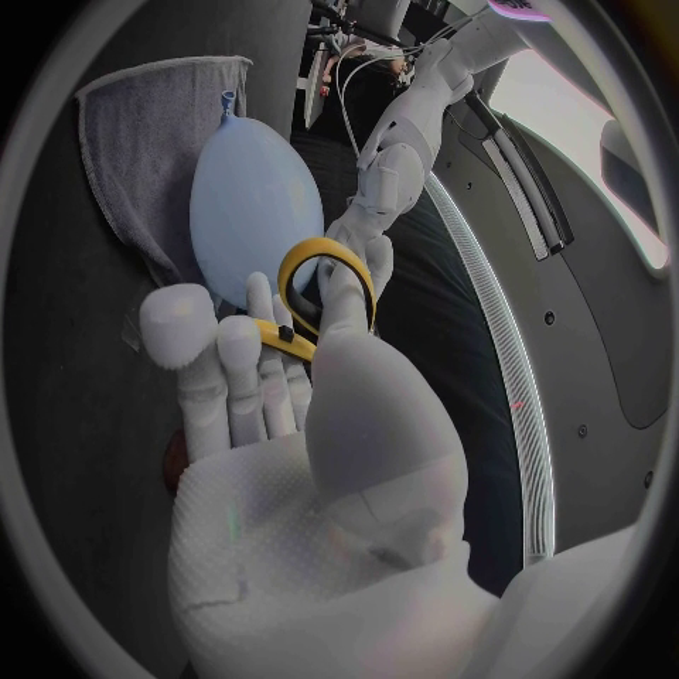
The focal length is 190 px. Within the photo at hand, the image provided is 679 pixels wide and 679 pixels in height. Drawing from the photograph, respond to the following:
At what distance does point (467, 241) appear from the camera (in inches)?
57.07

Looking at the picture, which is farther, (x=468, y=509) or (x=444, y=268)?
(x=444, y=268)

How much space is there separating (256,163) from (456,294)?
1517mm

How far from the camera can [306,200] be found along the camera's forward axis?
186mm

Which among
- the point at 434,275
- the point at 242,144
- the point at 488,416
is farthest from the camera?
the point at 434,275

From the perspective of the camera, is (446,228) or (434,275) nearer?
(434,275)

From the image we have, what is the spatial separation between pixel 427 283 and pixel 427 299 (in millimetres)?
124

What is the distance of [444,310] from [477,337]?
1.095 feet

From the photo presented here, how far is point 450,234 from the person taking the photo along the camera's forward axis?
1.648 m

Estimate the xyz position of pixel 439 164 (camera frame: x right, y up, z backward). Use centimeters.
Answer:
(130.6, 174.5, -177.8)

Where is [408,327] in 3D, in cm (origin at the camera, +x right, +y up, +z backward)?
(40.7, 5.2, -100.5)

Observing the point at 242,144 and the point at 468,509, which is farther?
the point at 468,509

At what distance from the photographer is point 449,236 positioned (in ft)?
5.345

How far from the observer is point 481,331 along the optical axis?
3.956 ft

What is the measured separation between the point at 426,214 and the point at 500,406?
62.13 inches

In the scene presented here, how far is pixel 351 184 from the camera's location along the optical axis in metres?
1.467

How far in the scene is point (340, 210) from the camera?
1246mm

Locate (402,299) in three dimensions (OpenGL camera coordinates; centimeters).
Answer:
(40.2, 19.0, -107.3)

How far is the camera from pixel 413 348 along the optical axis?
961mm

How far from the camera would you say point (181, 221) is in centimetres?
16.6

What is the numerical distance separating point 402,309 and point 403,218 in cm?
85.1

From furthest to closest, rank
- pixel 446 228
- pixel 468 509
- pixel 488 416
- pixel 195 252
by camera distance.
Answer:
pixel 446 228 > pixel 488 416 > pixel 468 509 > pixel 195 252

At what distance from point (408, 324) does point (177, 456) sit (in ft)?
3.452
